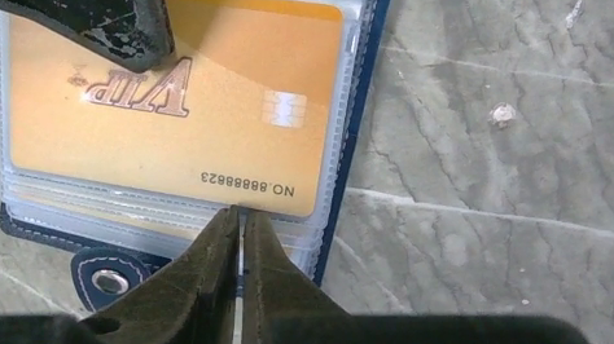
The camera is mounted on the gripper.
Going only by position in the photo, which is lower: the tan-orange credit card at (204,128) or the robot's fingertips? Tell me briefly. In the photo, the robot's fingertips appear lower than the tan-orange credit card at (204,128).
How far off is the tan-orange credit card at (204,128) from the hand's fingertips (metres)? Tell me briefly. From the fingertips, the distance to the tan-orange credit card at (204,128) comes to 0.03 metres.
